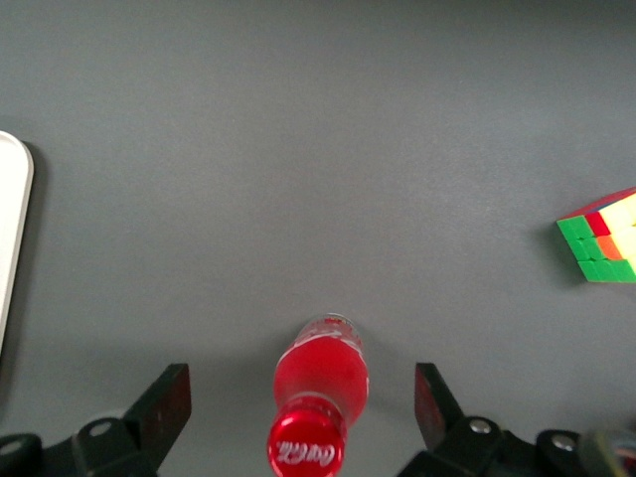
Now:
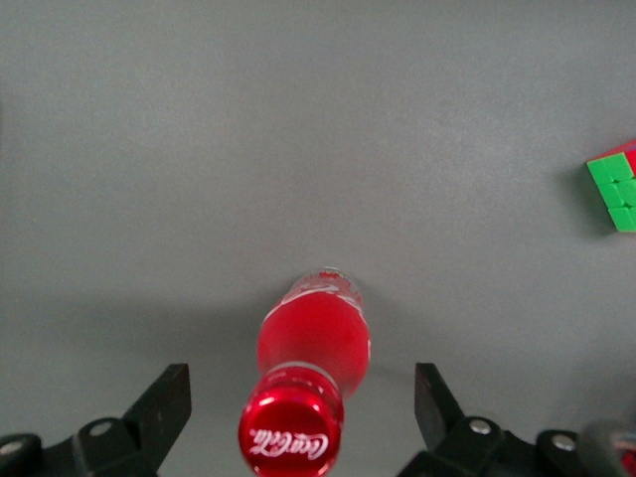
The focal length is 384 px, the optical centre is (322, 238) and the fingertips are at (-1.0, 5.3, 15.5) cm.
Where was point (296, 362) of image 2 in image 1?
[309, 392]
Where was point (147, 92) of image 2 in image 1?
[177, 161]
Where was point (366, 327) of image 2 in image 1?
[365, 367]
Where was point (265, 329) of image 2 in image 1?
[281, 368]
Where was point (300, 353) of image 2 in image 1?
[312, 385]
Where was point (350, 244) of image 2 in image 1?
[351, 293]
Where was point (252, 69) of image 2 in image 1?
[268, 142]
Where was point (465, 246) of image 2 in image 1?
[453, 295]
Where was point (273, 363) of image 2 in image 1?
[290, 394]
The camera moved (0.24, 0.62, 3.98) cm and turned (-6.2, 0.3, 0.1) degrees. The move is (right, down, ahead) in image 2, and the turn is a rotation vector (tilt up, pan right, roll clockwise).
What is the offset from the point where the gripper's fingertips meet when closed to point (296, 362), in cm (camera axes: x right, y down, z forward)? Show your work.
Match in image 1: (309, 392)
Lens distortion: small
Without the rotation = (309, 392) rotated by (6.2, -0.3, -0.1) degrees = (308, 346)
Parallax in y = 346 - 362 = -16 px
Pixels from centre = 346 - 238 = 108 px
Depth = (focal length × move down - pixels from centre × move ahead) / parallax = (384 × 0.62 - 108 × 3.98) / (-16) = (238.08 - 429.84) / (-16) = -191.76 / (-16) = 12.0 cm
Right of the camera = (x - centre x) × depth / focal length = (296 - 322) × 12.0 / 384 = -0.8 cm
Down from the camera = (y - centre y) × depth / focal length = (362 - 238) × 12.0 / 384 = 3.9 cm
Offset = (right, down, depth) - fingertips = (-0.8, 3.9, 12.0) - (-1.0, 5.3, 15.5) = (0.2, -1.4, -3.5) cm
Is that point where the fingertips would close? no
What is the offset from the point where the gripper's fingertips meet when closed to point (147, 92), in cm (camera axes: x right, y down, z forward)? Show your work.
Match in image 1: (177, 161)
Lens distortion: small
Without the rotation = (177, 161) rotated by (6.2, -0.3, -0.1) degrees = (170, 117)
Parallax in y = 117 - 92 = 25 px
Pixels from centre = 117 - 238 = -121 px
Depth = (focal length × move down - pixels from centre × move ahead) / parallax = (384 × 0.62 - (-121) × 3.98) / 25 = (238.08 - (-481.58)) / 25 = 719.66 / 25 = 28.8 cm
Right of the camera ≈ -13.3 cm
Down from the camera ≈ -11.1 cm
Offset = (right, down, depth) - fingertips = (-13.3, -11.1, 28.8) - (-1.0, 5.3, 15.5) = (-12.3, -16.4, 13.3) cm
Is that point where the fingertips would close? no
